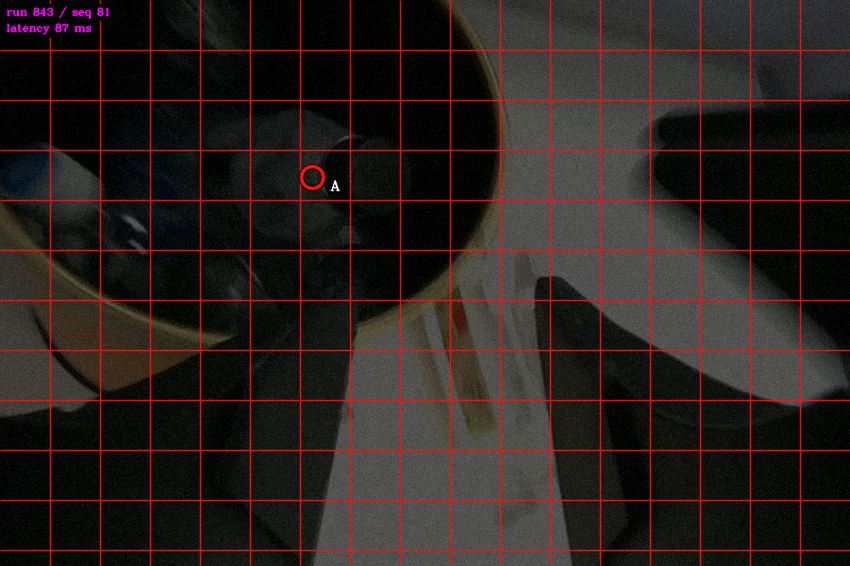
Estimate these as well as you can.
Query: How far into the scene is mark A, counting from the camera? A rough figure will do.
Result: 0.27 meters
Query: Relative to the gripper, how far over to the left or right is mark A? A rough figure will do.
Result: Left 0.06 meters
